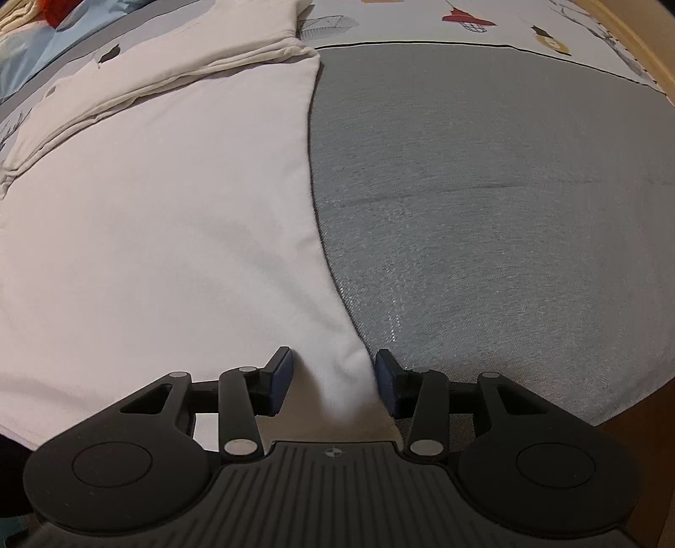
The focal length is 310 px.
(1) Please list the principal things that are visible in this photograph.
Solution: Black gripper, off-white fabric, grey cloth, printed white cloth, light blue item, red item
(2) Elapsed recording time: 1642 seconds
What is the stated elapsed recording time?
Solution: 1642 seconds
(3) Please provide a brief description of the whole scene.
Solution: A black two-fingered gripper is positioned over a pale, off-white piece of fabric that is spread out with its far end folded over. The fabric lies on a grey cloth surface, beyond which there is a white area printed with small colourful pictures. Part of a light blue item and something red are visible in the upper left corner.
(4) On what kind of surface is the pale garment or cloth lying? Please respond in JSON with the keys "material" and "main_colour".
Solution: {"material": "fabric", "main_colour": "grey"}
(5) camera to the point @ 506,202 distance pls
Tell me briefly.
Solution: Maybe 193 mm.
